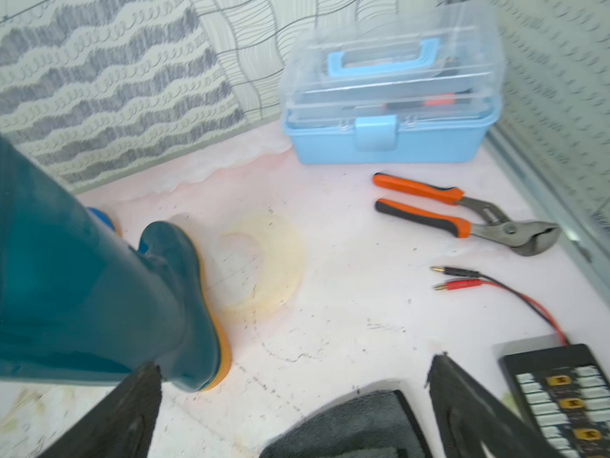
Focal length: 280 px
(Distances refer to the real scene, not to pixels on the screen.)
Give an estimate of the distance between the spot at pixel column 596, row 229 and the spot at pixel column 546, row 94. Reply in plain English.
About 16.3 centimetres apart.

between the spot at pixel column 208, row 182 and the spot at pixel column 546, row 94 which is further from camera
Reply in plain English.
The spot at pixel column 208, row 182 is further.

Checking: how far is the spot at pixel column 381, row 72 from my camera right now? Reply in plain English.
33.3 centimetres from the camera.

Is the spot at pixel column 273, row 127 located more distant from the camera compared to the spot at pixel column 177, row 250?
yes

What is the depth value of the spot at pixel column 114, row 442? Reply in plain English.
About 6.9 centimetres.

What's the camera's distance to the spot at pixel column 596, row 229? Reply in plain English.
The spot at pixel column 596, row 229 sits about 34.7 centimetres away.

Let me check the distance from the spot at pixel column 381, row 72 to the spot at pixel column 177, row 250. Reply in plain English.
My estimate is 33.4 centimetres.

